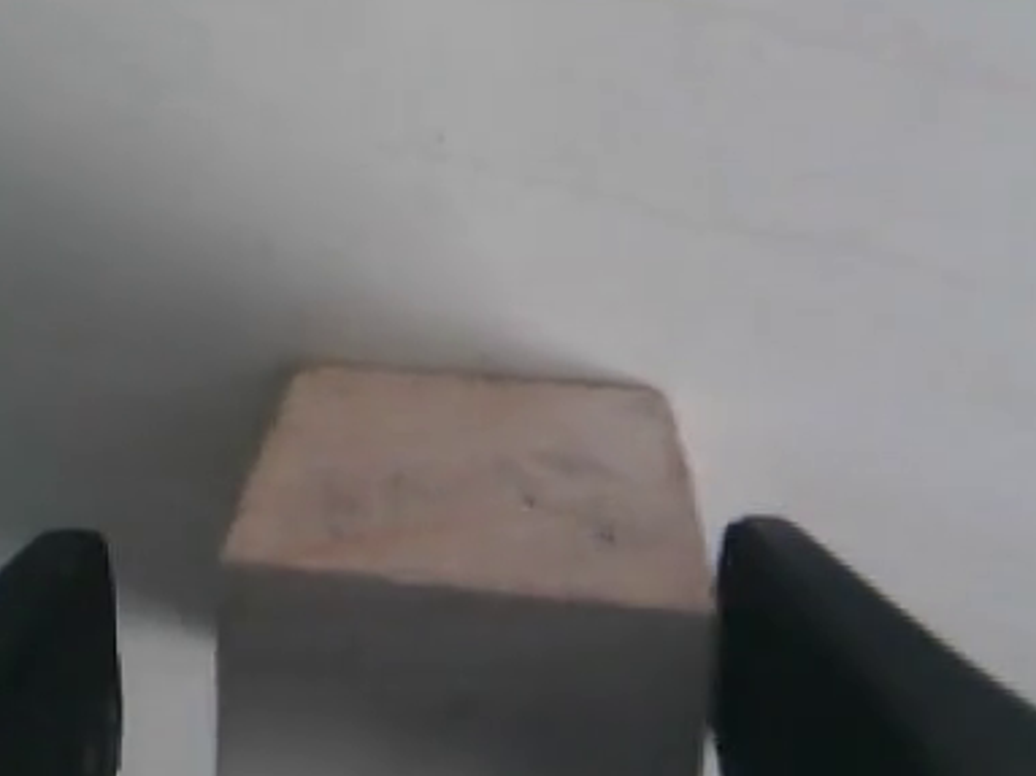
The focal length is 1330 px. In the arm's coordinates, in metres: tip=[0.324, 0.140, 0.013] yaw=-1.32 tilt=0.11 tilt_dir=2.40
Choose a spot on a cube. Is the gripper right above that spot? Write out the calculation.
Cube: at (472, 647)
Where the gripper would land: (416, 630)
Gap right in the image ≈ 0.005 m
Gap up in the image ≈ 0.009 m
Image right, in the arm's axes = (cos(yaw), sin(yaw)) = (cos(-1.32), sin(-1.32)) = (0.248, -0.969)
Image up, in the arm's axes = (-sin(yaw), cos(yaw)) = (0.969, 0.248)
Move = gap right × image right + gap up × image up = 0.005 × (0.248, -0.969) + 0.009 × (0.969, 0.248) = (0.010, -0.003) m
Goal = tip + move = (0.324, 0.140) + (0.010, -0.003) = (0.334, 0.137) m
Length of the move = √(0.010² + (-0.003)²) = 0.010 m
Lined up (within 0.02 m)? 0.010 < 0.02, so yes
